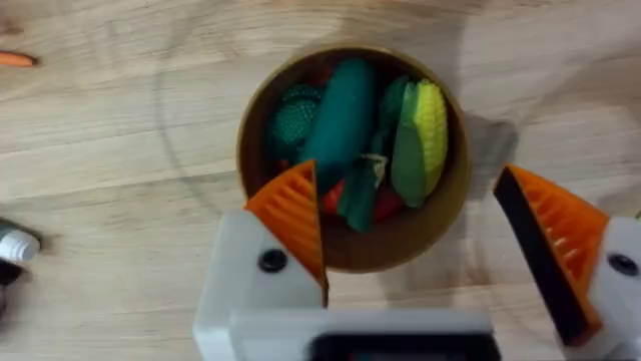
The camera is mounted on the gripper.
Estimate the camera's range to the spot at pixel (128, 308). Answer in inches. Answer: 14.1 inches
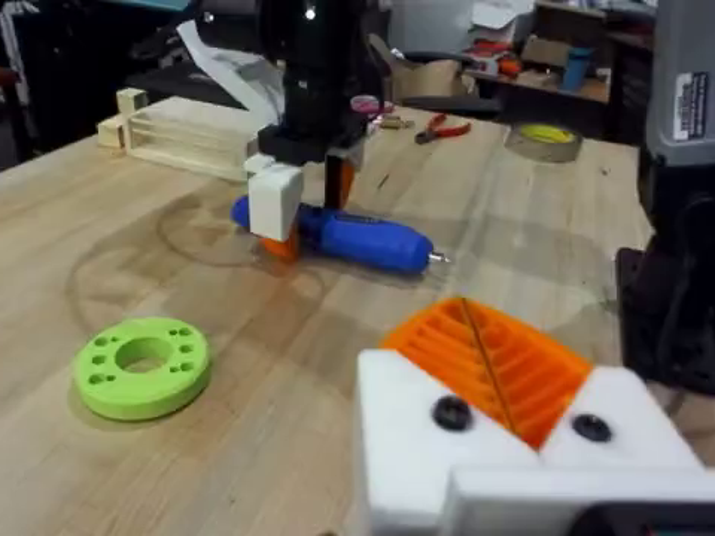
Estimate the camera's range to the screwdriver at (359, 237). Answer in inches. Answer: 19.8 inches
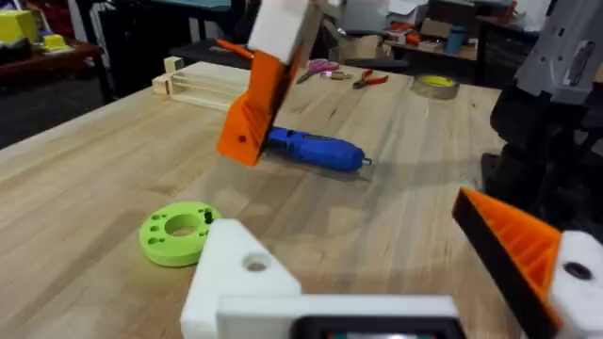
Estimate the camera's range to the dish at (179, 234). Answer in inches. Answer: 15.3 inches
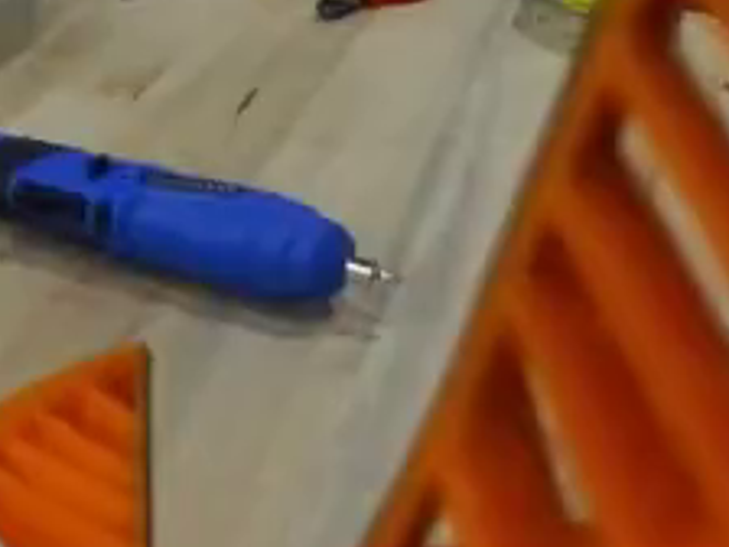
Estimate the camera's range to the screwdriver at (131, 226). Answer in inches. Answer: 19.8 inches
